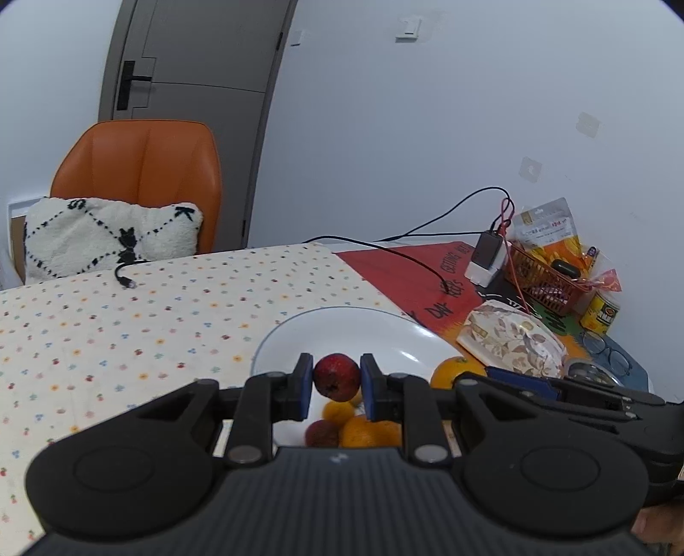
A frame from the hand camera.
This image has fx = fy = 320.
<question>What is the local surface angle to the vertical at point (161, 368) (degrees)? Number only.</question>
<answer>90</answer>
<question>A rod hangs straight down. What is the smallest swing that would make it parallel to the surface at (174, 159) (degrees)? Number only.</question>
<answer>19</answer>
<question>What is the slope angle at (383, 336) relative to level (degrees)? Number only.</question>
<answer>42</answer>
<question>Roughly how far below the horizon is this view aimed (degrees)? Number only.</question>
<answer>28</answer>
